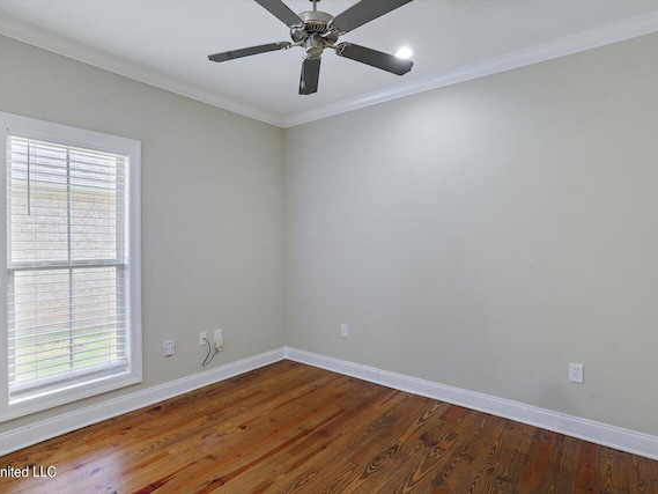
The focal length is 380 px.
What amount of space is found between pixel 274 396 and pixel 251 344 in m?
0.78

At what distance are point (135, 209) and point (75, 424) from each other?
5.08ft

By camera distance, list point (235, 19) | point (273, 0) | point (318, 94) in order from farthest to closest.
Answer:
point (318, 94) > point (235, 19) > point (273, 0)

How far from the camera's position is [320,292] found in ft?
12.7

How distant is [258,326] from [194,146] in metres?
1.86

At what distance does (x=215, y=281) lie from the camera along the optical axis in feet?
11.4

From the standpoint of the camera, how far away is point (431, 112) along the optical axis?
3.11 metres

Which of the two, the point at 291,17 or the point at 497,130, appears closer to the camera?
the point at 291,17

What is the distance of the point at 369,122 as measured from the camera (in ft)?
11.4

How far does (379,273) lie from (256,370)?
1.59 m

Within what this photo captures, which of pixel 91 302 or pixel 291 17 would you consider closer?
pixel 291 17

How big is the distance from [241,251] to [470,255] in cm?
212

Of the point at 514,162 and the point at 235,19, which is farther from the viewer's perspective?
the point at 514,162

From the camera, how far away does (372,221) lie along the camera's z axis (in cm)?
346

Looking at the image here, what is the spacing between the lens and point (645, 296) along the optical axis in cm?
229

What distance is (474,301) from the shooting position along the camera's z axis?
9.54ft

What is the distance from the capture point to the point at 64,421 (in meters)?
2.51

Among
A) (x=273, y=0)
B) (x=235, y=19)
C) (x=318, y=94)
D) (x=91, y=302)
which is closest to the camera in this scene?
(x=273, y=0)

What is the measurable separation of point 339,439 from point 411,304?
1251mm

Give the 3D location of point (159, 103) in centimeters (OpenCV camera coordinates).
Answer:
(-138, -116, 304)

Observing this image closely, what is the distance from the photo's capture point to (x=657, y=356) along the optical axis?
2260 millimetres

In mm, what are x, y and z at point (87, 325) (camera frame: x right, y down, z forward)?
(-1713, 557, 2650)

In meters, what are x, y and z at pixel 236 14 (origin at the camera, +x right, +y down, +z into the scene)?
(-0.54, -1.36, 2.20)
